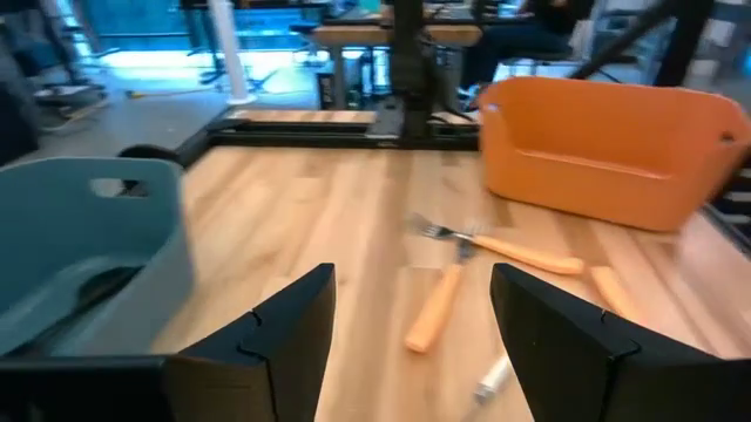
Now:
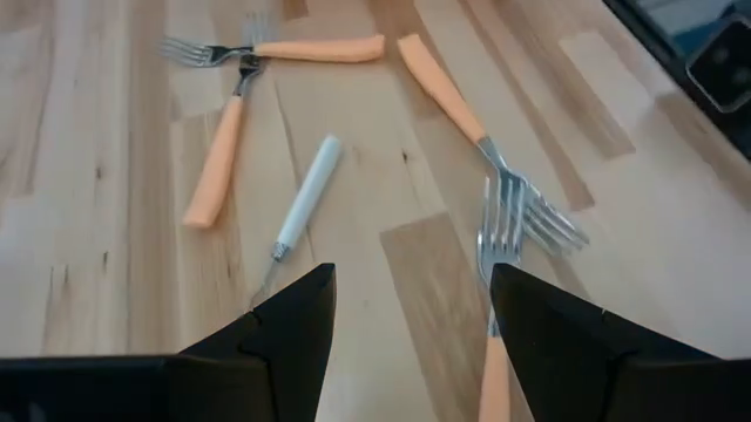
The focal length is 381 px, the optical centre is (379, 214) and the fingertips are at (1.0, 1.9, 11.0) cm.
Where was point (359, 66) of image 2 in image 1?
[556, 275]
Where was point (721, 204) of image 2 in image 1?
out of view
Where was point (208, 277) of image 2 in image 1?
[412, 393]
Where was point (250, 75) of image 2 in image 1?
[466, 254]
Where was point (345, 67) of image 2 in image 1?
[544, 272]
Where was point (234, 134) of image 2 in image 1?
[452, 289]
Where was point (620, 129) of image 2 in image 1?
out of view
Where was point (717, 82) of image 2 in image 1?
out of view
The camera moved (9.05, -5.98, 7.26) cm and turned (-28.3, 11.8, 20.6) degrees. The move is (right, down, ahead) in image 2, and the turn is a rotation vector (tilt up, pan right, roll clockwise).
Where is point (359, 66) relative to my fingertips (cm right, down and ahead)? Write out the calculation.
Same point in image 1: (556, 275)
Lens distortion: small
Corrected for the turn = (556, 275) rotated by (28.3, -11.8, -20.6) degrees = (454, 32)
Shift in x = 454 − 359 = 95 px
Pixels from centre = 454 − 379 = 75 px
Depth = (focal length × move right − pixels from centre × move ahead) / shift = (381 × 9.05 − 75 × 7.26) / 95 = (3448.05 − 544.5) / 95 = 2903.55 / 95 = 30.6 cm
Right of the camera = (x − centre x) × depth / focal length = (359 − 379) × 30.6 / 381 = -1.6 cm
Down from the camera = (y − centre y) × depth / focal length = (66 − 214) × 30.6 / 381 = -11.9 cm
Offset = (right, down, depth) − fingertips = (-1.6, -11.9, 30.6) − (1.0, 1.9, 11.0) = (-2.6, -13.8, 19.6) cm
Is that point where the fingertips would close? no
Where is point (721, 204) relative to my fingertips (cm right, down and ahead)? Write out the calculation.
Same point in image 1: out of view, so can't triangulate
Depth ≈ 22.3 cm
Right of the camera ≈ 20.3 cm
Down from the camera ≈ -0.6 cm
Offset = (right, down, depth) − fingertips = (20.3, -0.6, 22.3) − (1.0, 1.9, 11.0) = (19.3, -2.5, 11.3) cm
Is that point where the fingertips would close? no
